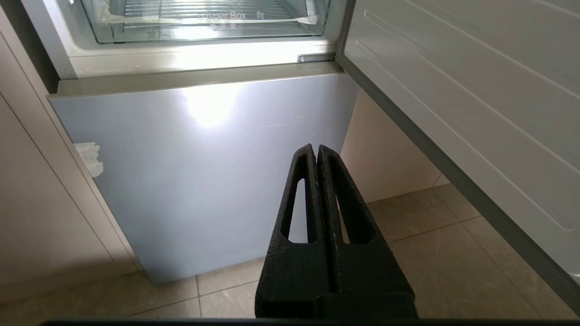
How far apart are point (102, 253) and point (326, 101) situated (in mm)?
874

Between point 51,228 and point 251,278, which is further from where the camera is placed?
point 251,278

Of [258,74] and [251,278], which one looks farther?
[251,278]

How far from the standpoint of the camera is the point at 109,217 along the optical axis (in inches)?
33.93

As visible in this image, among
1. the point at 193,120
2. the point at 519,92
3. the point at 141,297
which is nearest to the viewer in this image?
the point at 519,92

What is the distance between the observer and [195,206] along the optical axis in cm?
81.7

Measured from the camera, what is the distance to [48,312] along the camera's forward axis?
3.225 ft

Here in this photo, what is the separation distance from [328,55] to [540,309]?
1324 millimetres

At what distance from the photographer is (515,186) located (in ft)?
1.09

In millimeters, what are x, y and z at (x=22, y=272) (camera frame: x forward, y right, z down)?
(903, -823, 332)

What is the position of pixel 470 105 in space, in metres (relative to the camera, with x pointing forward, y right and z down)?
(0.361, 0.223, -0.073)

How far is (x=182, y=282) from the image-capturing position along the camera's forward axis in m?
1.09

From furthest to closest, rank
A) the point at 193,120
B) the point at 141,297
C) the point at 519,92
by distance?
the point at 141,297, the point at 193,120, the point at 519,92

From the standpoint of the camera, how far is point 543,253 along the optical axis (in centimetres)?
32.5

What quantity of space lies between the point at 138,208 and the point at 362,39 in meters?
0.66

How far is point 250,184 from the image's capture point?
832 mm

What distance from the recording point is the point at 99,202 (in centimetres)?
80.7

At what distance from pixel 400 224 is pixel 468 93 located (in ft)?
3.61

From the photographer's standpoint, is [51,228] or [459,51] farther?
[51,228]

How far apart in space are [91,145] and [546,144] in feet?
2.35

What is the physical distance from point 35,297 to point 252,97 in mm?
1070

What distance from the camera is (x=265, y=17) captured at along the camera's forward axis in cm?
64.0

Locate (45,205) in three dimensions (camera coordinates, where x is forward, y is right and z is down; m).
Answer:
(0.753, -0.629, 0.105)
